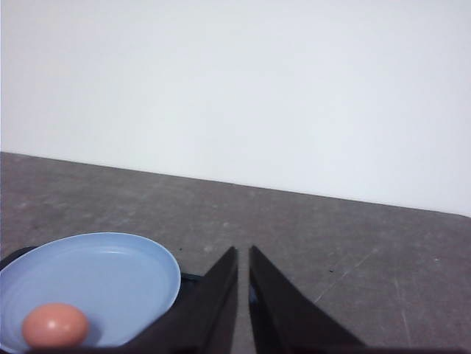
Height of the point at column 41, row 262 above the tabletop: 2.0 cm
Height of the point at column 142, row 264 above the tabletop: 1.6 cm
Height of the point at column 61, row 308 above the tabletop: 4.4 cm
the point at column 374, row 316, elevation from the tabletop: 0.0 cm
